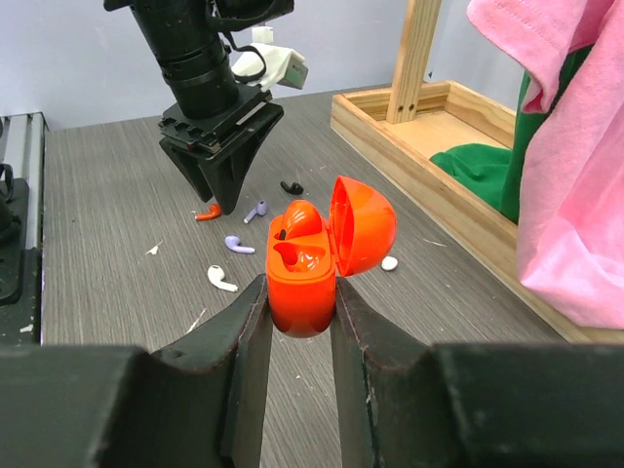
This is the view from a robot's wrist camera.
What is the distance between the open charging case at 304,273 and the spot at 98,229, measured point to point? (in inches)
~14.4 in
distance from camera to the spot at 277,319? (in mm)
~114 mm
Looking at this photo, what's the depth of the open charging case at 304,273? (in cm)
~10.7 cm
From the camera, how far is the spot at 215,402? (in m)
~0.061 m
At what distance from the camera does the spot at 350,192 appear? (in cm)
~11.7 cm
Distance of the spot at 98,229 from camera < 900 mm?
Yes
